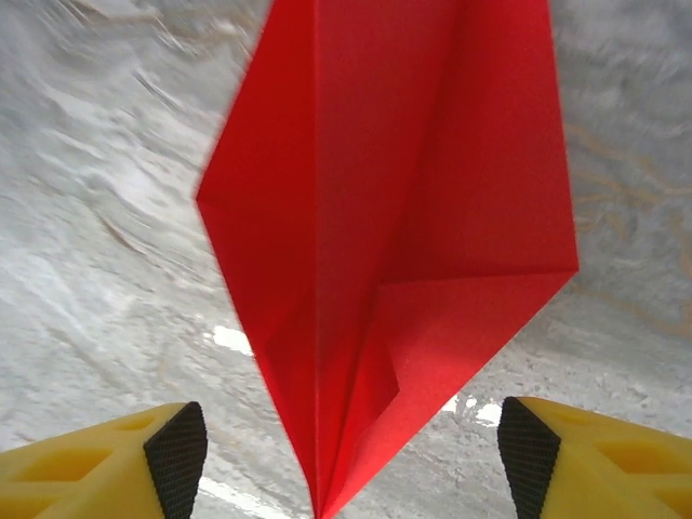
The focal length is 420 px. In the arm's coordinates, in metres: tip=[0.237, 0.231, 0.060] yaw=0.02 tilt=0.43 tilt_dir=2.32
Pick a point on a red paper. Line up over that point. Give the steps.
Red paper: pixel (373, 314)
Going straight down, the gripper lands at: (387, 361)
Error right in the image ≈ -0.004 m
Error up in the image ≈ 0.015 m
Image right, in the arm's axes = (cos(yaw), sin(yaw)) = (cos(0.02), sin(0.02)) = (1.000, 0.020)
Image up, in the arm's axes = (-sin(yaw), cos(yaw)) = (-0.020, 1.000)
Move = error right * image right + error up * image up = -0.004 * (1.000, 0.020) + 0.015 * (-0.020, 1.000) = (-0.004, 0.015) m
New position = tip + move = (0.237, 0.231) + (-0.004, 0.015) = (0.233, 0.246) m
Length of the move = sqrt((-0.004)^2 + 0.015^2) = 0.016 m
Lined up to begin with (within 0.02 m)? 0.016 < 0.02, so yes
